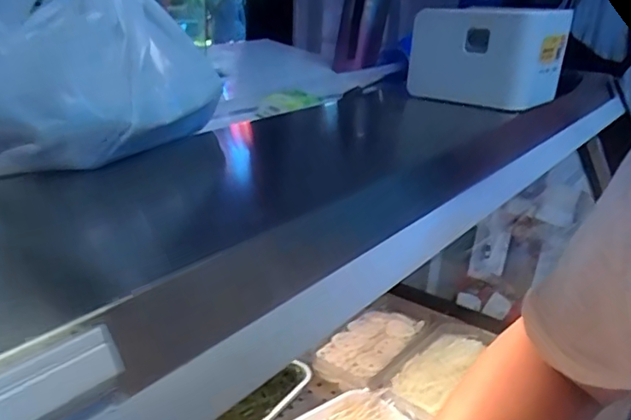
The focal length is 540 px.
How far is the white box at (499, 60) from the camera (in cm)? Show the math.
Edge pixels: (410, 52), (562, 62)
True span ≈ 17.8 cm
Apparent span = √((562 - 410)² + (62 - 52)²) = 152 px
Distance = focal length × true span / apparent span = 540 × 17.8 / 152 = 63.2 cm
